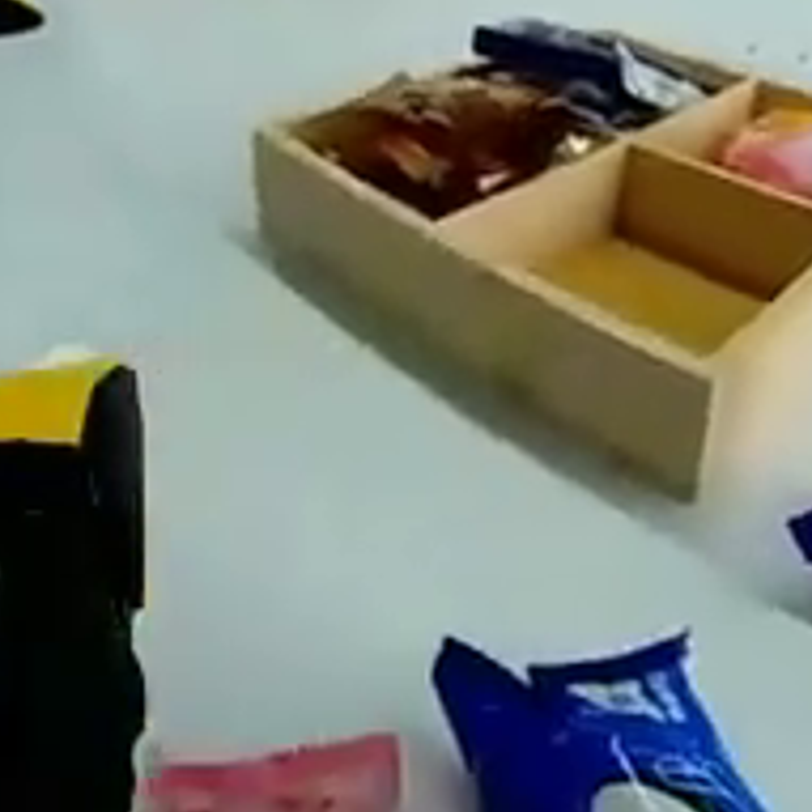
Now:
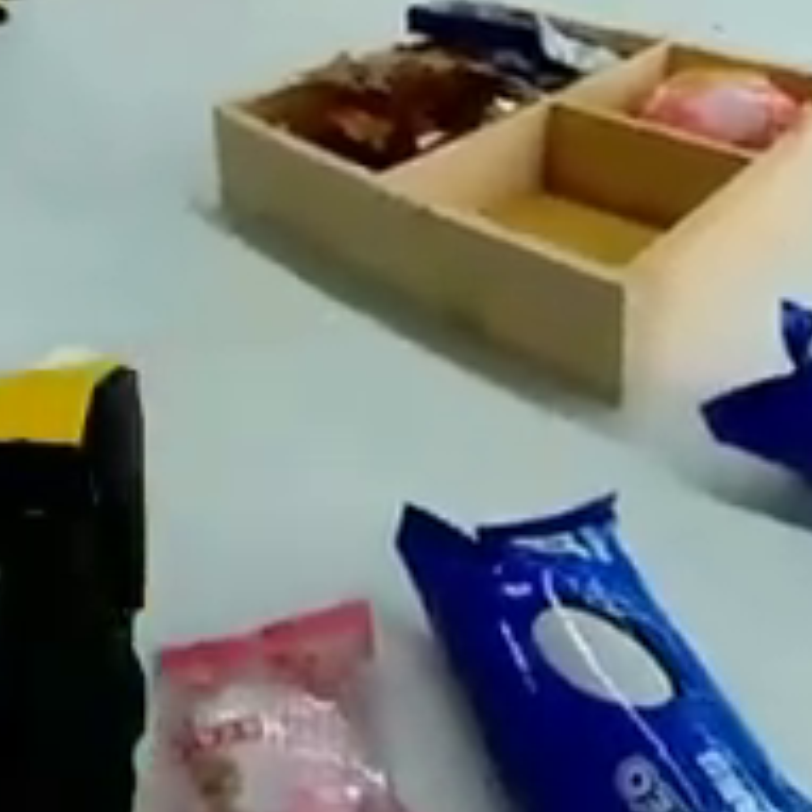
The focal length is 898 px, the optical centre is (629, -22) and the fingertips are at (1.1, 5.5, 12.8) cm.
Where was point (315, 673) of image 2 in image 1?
out of view
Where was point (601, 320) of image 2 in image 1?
[682, 416]
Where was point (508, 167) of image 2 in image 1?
[577, 214]
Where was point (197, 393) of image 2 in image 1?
[222, 456]
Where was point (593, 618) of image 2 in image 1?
[666, 797]
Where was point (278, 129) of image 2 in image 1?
[326, 160]
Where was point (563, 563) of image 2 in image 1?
[632, 727]
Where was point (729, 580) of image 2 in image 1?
[806, 716]
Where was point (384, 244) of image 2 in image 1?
[438, 300]
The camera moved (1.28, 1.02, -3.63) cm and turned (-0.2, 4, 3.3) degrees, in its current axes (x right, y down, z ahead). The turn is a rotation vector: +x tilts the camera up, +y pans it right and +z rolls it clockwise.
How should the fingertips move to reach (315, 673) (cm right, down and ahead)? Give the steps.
Same point in image 1: out of view, so can't triangulate
Estimated depth ≈ 12.8 cm
Right of the camera ≈ -6.1 cm
Down from the camera ≈ 13.6 cm
From the fingertips = (right, down, depth) - fingertips = (-6.1, 13.6, 12.8) - (1.1, 5.5, 12.8) = (-7.2, 8.1, 0.0) cm
Between the fingers? no
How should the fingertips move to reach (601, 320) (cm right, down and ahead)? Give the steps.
Same point in image 1: (682, 416)
Lens distortion: too large to triangulate
Estimated depth ≈ 24.5 cm
Right of the camera ≈ -0.8 cm
Down from the camera ≈ 9.9 cm
From the fingertips = (right, down, depth) - fingertips = (-0.8, 9.9, 24.5) - (1.1, 5.5, 12.8) = (-1.9, 4.4, 11.7) cm
Between the fingers? no
